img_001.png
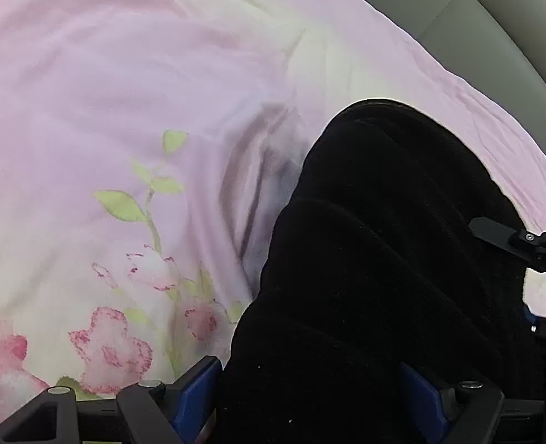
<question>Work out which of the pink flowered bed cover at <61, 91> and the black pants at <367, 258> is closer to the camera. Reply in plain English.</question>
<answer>Pretty sure it's the black pants.</answer>
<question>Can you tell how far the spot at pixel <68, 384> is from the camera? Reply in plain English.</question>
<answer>About 12.2 centimeters from the camera.</answer>
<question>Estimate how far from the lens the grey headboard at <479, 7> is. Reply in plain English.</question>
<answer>Estimated at 99.3 centimeters.</answer>
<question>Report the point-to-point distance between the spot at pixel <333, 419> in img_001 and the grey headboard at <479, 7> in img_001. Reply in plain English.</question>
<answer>126.9 centimeters or so.</answer>
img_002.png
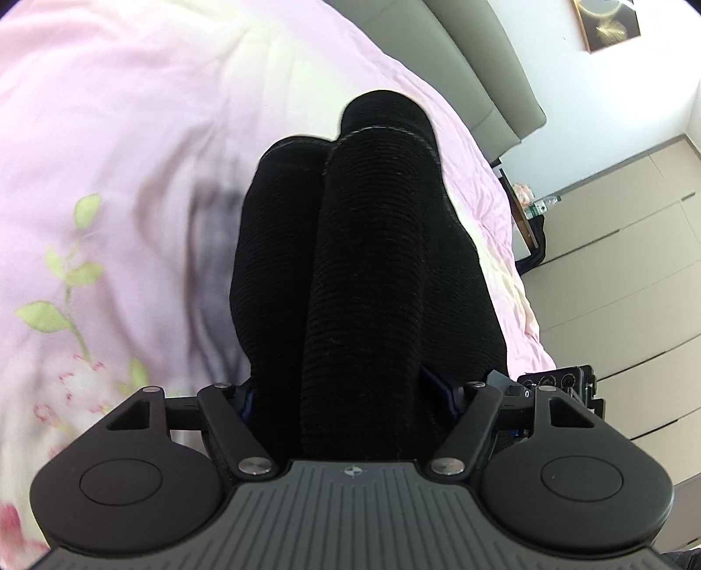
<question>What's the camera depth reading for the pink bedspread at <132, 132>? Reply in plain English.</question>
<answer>About 15.5 centimeters from the camera.</answer>
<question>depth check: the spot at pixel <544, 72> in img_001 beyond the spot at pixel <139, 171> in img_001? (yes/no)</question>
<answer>yes</answer>
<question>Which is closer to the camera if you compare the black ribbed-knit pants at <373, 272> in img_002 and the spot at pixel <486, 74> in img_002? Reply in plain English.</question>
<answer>The black ribbed-knit pants at <373, 272> in img_002, it seems.</answer>
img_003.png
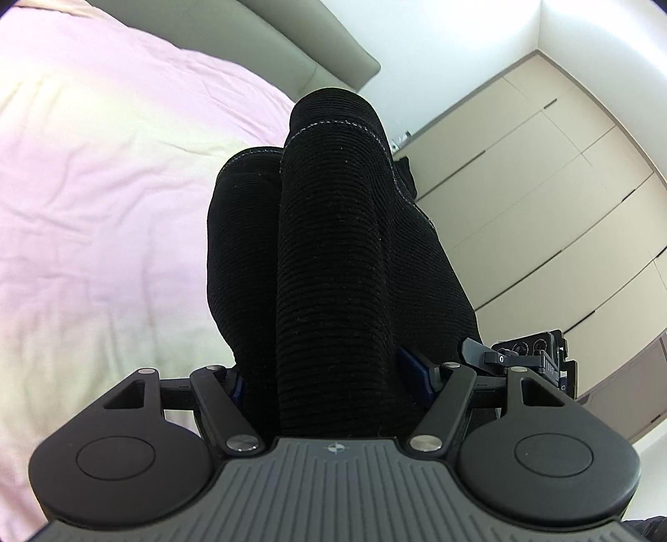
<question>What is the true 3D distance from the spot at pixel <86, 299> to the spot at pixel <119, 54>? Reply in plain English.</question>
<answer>It comes to 61.8 centimeters.</answer>
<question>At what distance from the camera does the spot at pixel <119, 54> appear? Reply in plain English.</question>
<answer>About 43.8 centimeters.</answer>
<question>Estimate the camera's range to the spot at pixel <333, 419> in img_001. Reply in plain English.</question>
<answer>Maybe 12.0 centimeters.</answer>
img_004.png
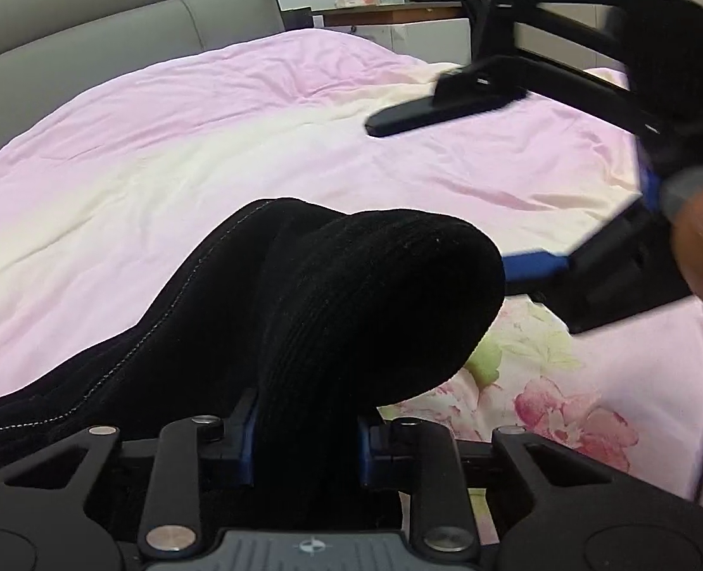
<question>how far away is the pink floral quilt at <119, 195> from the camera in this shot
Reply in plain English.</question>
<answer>Approximately 50.3 centimeters.</answer>
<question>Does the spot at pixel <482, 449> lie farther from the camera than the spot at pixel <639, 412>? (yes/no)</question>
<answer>no</answer>
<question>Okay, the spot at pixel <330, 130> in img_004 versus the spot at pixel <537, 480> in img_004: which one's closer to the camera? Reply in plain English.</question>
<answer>Pretty sure it's the spot at pixel <537, 480> in img_004.</answer>
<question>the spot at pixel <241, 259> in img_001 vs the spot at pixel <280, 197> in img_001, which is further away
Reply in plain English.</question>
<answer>Probably the spot at pixel <280, 197> in img_001.</answer>
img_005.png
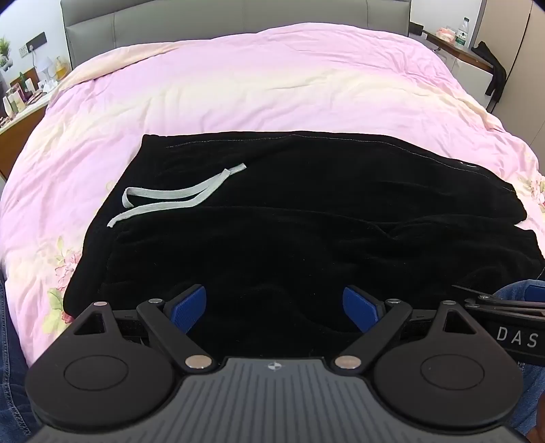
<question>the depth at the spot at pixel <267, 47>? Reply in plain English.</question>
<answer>74.1 centimeters, roughly.</answer>
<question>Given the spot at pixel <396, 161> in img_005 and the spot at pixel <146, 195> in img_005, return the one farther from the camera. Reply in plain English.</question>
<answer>The spot at pixel <396, 161> in img_005 is deeper.</answer>
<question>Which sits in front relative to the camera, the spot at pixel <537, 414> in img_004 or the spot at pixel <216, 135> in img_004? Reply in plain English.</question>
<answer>Pretty sure it's the spot at pixel <537, 414> in img_004.</answer>
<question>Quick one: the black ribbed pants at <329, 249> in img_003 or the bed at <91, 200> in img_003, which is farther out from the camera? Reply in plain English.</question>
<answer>The bed is farther.</answer>
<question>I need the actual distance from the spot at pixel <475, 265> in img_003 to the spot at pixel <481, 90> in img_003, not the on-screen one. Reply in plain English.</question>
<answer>Close to 132.7 centimeters.</answer>
